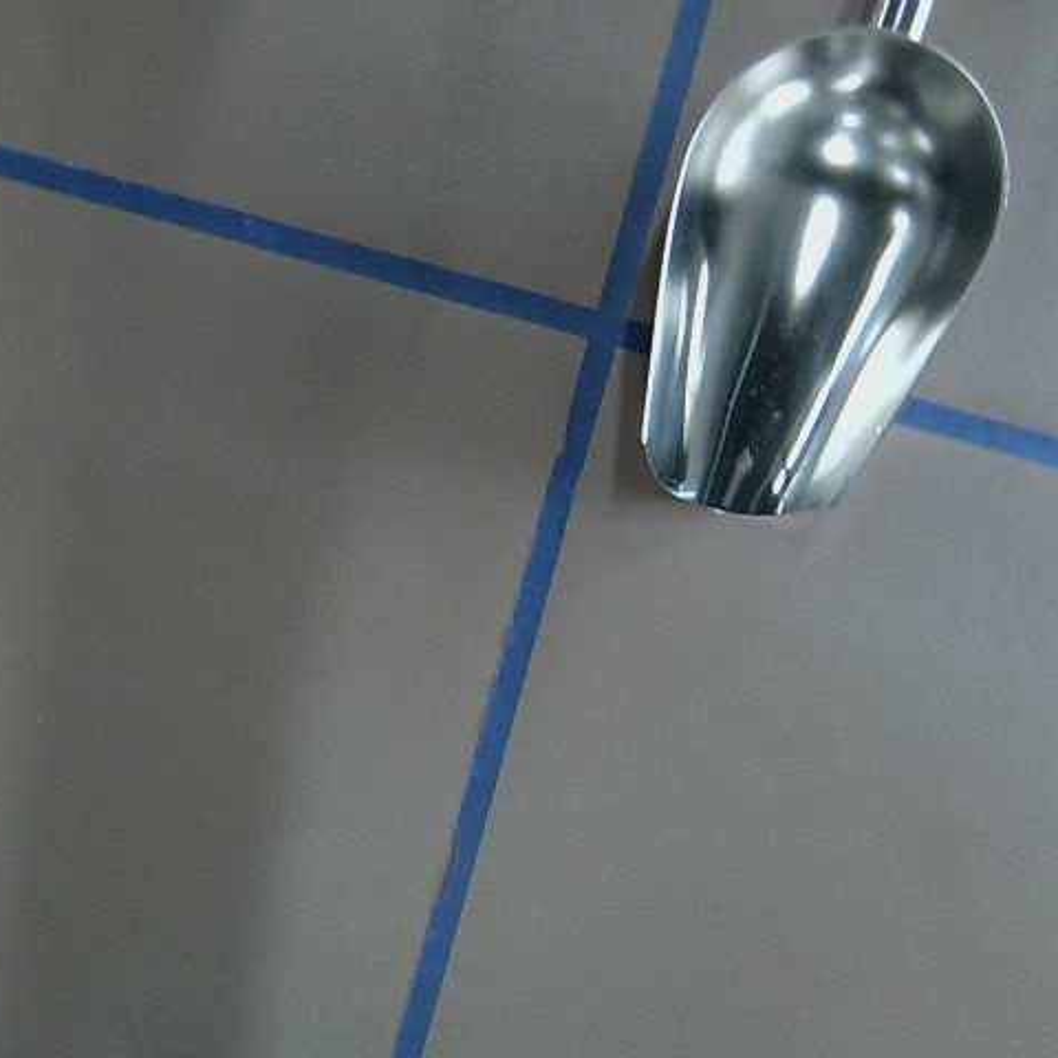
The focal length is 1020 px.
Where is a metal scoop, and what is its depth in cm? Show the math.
Pixel: (845, 177)
Opposite edges: (680, 185), (946, 323)
Apparent span = sqrt((946 - 680)^2 + (323 - 185)^2) = 300 px
Actual span: about 9.2 cm
Depth = focal length * actual span / apparent span = 1020 * 9.2 / 300 = 31.3 cm
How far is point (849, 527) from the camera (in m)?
0.349
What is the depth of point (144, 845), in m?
0.349
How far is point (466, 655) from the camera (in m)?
0.348
